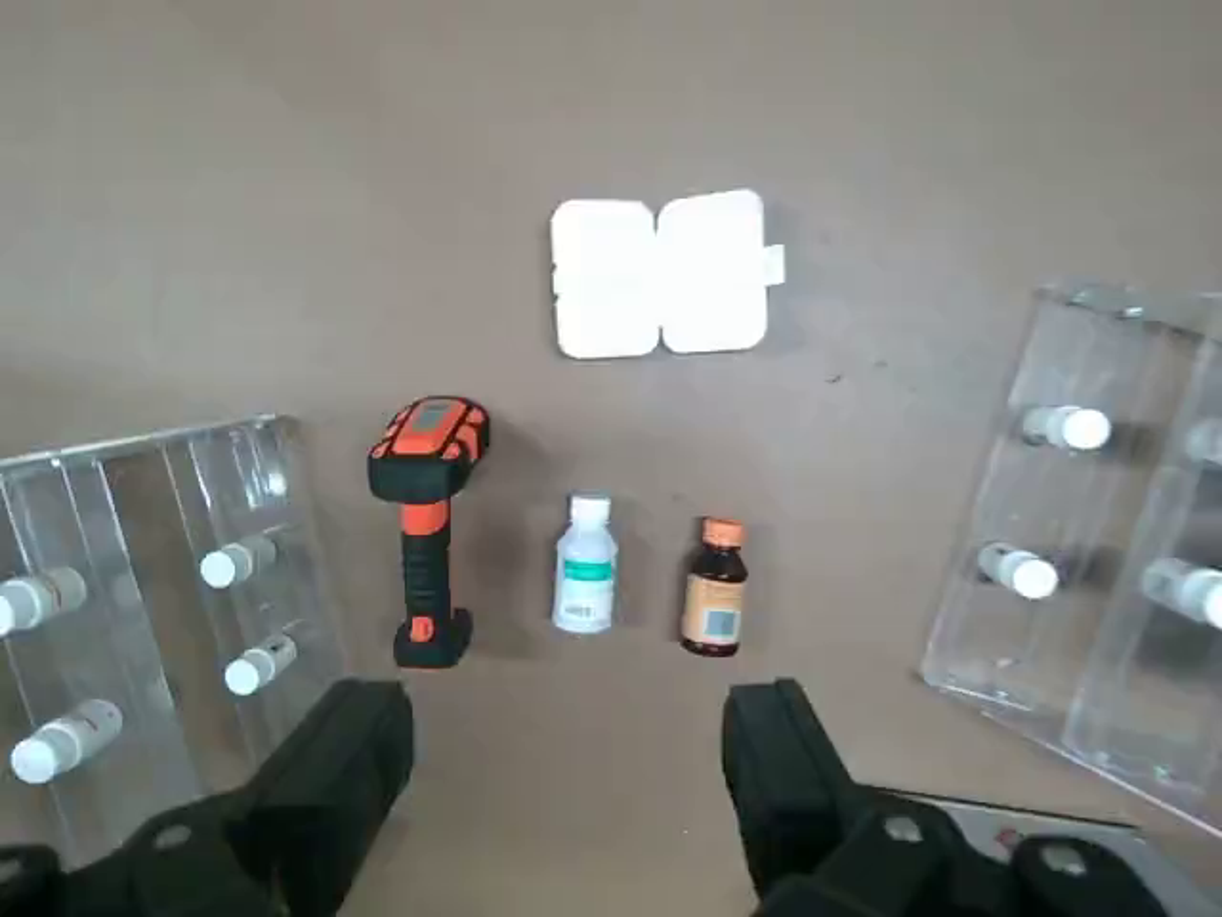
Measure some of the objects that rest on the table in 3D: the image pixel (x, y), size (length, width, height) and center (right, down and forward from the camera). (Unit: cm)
- orange black power drill: [428, 451]; [17.8, 6.0, 11.6]; [-11.9, 4.8, 52.4] cm
- brown bottle: [711, 621]; [9.7, 4.2, 4.2]; [7.8, 9.3, 55.2] cm

